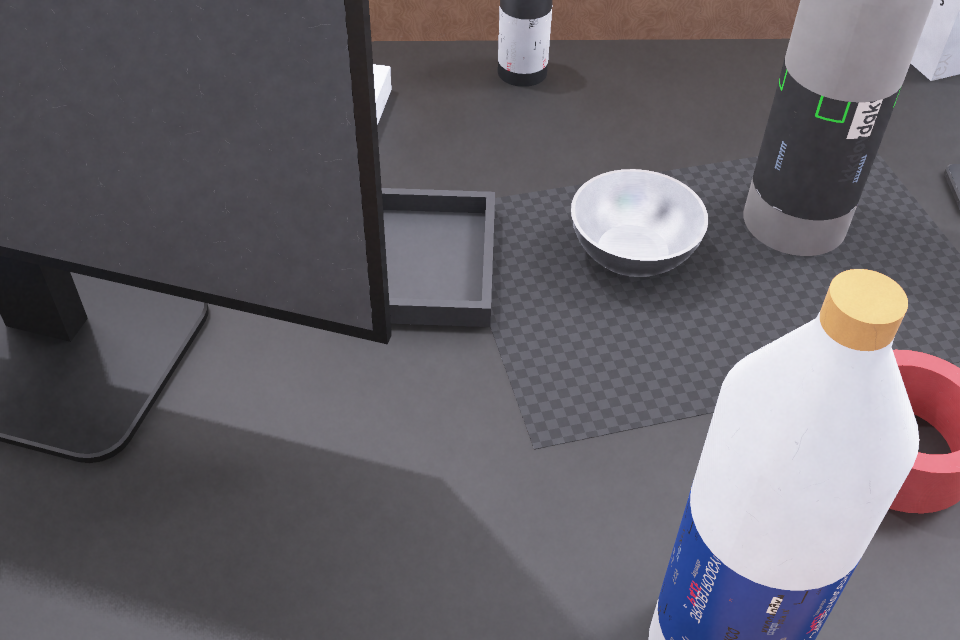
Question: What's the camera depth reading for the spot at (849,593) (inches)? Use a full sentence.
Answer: From where the picture was taken, the spot at (849,593) is about 26.2 in away.

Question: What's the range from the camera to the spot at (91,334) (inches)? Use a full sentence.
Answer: The camera sees the spot at (91,334) at a depth of 31.1 in.

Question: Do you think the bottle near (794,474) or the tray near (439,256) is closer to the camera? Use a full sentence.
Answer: The nearer to the camera, of the bottle near (794,474) and the tray near (439,256), is the bottle.

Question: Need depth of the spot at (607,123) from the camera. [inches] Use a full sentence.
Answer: In this image, the depth of the spot at (607,123) is roughly 39.1 in.

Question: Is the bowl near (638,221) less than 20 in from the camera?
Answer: no

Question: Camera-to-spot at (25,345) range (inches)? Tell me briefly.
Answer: The scene depth at the spot at (25,345) is 30.7 in.

